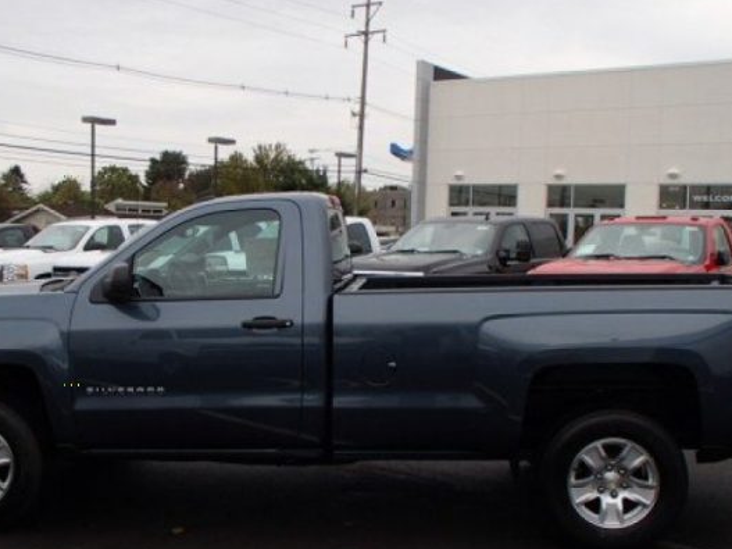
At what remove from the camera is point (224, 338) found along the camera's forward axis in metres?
5.06

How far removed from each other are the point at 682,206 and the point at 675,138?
2211 mm

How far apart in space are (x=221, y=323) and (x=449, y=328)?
1.24 metres

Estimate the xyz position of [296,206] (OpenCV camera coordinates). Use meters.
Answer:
(-0.40, -0.39, 5.39)

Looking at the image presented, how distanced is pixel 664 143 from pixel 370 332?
28.0 m

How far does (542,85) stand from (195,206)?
95.0 ft

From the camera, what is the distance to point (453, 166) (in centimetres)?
3473

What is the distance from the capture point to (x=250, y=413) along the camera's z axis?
5.06m

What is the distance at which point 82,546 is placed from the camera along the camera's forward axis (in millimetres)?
5115

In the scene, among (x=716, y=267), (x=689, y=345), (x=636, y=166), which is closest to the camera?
(x=689, y=345)

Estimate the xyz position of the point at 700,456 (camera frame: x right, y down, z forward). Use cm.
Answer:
(189, 103, 529)

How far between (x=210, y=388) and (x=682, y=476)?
2.59 metres

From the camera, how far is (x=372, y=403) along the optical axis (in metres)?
5.05

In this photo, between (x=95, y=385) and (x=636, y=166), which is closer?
(x=95, y=385)

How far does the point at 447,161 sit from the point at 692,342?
30.3 m

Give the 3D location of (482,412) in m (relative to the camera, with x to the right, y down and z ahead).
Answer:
(0.63, 0.74, 5.03)

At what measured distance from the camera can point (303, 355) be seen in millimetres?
5041

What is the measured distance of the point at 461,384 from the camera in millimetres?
5018

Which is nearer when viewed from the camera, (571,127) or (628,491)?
(628,491)

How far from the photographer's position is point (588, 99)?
31.9 m

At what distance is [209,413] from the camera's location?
5065mm

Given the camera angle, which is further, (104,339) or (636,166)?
(636,166)

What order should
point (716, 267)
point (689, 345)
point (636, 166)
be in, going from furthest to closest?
point (636, 166) → point (716, 267) → point (689, 345)
